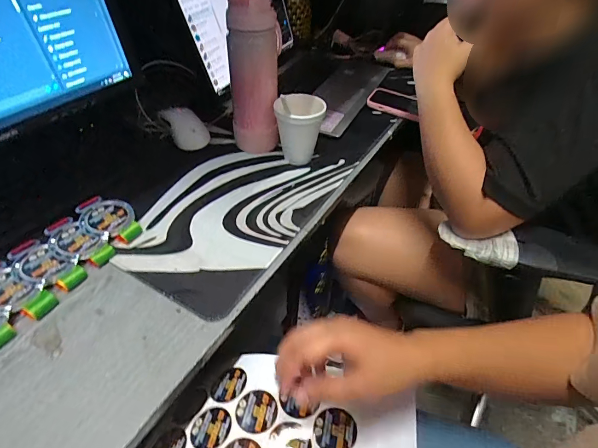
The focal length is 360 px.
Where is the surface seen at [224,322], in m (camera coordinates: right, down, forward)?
(-0.079, 0.104, 0.383)

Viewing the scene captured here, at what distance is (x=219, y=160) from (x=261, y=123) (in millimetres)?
94

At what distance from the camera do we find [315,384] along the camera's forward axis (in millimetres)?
316

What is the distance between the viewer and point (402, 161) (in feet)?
2.63

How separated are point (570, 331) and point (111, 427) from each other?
0.44 metres

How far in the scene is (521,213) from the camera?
0.50 metres

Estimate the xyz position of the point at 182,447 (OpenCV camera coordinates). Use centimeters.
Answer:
(-12.5, 24.1, 39.0)

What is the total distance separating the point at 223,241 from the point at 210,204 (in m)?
0.07

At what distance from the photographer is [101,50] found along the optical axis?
551mm

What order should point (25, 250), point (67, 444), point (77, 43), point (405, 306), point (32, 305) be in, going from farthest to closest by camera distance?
point (405, 306), point (77, 43), point (25, 250), point (32, 305), point (67, 444)

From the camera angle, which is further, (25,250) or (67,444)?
(25,250)

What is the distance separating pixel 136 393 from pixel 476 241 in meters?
0.47

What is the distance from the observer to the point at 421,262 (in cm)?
68.7

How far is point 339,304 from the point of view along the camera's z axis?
3.356 feet

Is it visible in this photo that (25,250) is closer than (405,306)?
Yes

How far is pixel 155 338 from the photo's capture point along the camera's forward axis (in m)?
0.37

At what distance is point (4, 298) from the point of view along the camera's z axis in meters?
0.38

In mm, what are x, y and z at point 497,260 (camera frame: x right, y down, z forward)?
(274, 50, 504)

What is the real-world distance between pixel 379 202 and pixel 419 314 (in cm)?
27.6

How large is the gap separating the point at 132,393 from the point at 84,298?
0.13m

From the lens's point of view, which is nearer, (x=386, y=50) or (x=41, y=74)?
(x=41, y=74)

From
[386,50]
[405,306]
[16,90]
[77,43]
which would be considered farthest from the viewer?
[386,50]

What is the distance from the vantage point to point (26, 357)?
1.157 feet
